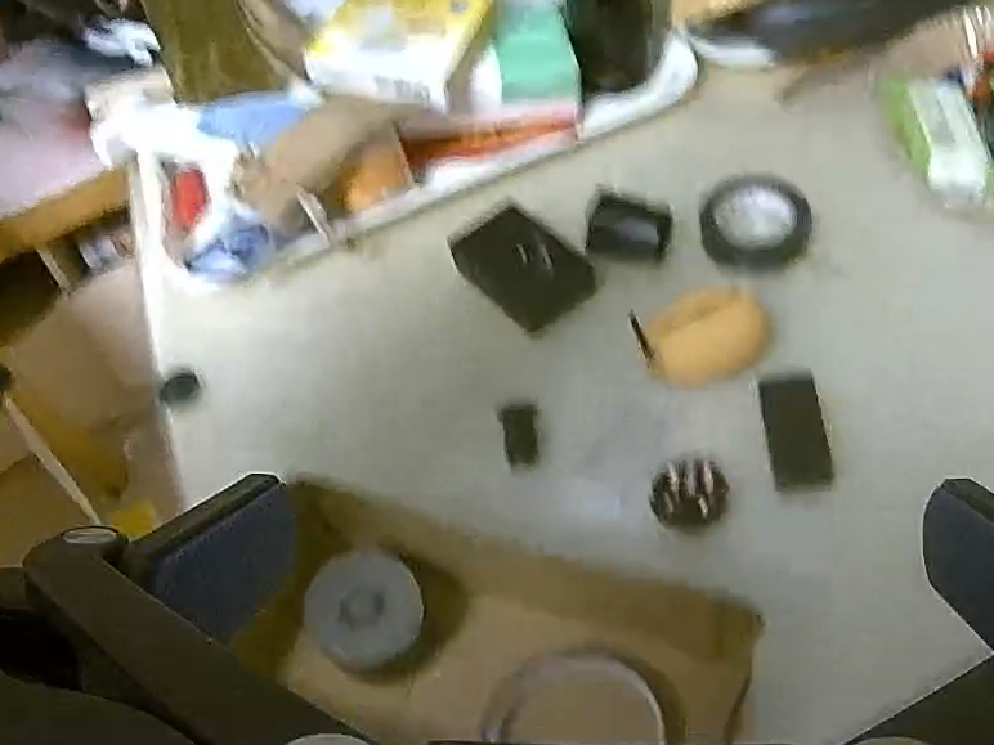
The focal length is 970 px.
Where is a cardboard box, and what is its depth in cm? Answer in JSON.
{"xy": [704, 628], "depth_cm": 40.1}
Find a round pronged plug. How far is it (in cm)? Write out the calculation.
Location: (692, 493)
Edges: (650, 494), (729, 494)
Apparent size = 729 − 650 = 79 px
Real size ≈ 4.0 cm
Depth = focal length × real size / apparent size = 970 × 4.0 / 79 = 49.1 cm
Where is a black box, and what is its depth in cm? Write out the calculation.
Location: (524, 266)
Edges: (491, 301), (552, 232)
Apparent size = √((552 − 491)² + (301 − 232)²) = 92 px
Real size ≈ 5.8 cm
Depth = focal length × real size / apparent size = 970 × 5.8 / 92 = 61.2 cm
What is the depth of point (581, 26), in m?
0.698
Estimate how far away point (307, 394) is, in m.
0.569
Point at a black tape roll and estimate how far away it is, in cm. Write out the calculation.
Location: (756, 225)
Edges: (699, 223), (813, 223)
Apparent size = 813 − 699 = 114 px
Real size ≈ 7.2 cm
Depth = focal length × real size / apparent size = 970 × 7.2 / 114 = 61.3 cm
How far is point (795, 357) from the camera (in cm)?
55.8
